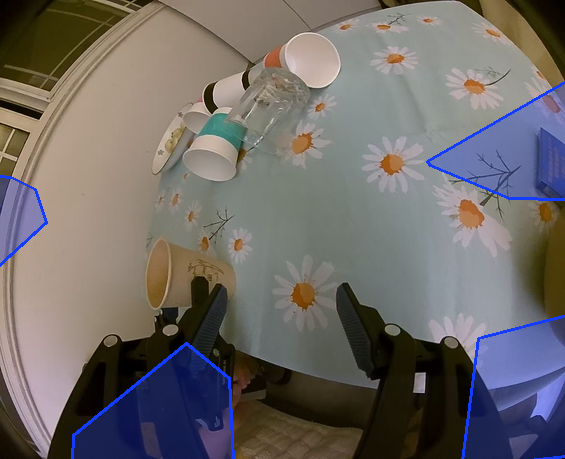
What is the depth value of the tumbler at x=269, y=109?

The camera is 0.195 m from the tumbler at x=269, y=109.

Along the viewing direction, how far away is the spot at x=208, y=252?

The camera is 0.287 m from the spot at x=208, y=252.

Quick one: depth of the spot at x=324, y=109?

Somewhere near 0.212 m.

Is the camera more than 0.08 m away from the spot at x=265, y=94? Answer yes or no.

yes

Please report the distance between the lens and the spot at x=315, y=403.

Looks like 0.529 m.

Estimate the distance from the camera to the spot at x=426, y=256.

It's 0.126 m away.

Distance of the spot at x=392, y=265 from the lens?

Maybe 0.140 m.

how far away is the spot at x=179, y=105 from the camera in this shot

I'd say 0.828 m.

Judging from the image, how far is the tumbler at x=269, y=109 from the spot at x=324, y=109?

Straight line: 0.064 m.

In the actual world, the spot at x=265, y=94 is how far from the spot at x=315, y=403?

Roughly 0.767 m.

